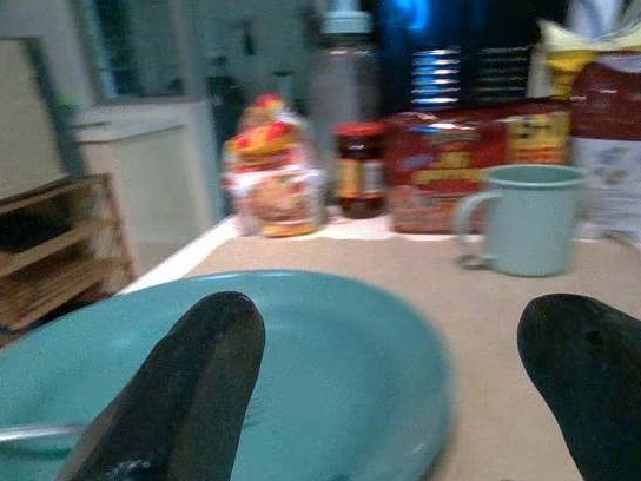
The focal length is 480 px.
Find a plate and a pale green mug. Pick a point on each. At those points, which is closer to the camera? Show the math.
Plate: pixel (334, 377), depth ≈ 25.8 cm
Pale green mug: pixel (528, 218), depth ≈ 37.7 cm
Comparison: 25.8 < 37.7
Answer: plate
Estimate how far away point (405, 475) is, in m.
0.167
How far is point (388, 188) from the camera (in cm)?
51.6
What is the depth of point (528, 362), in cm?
10.1
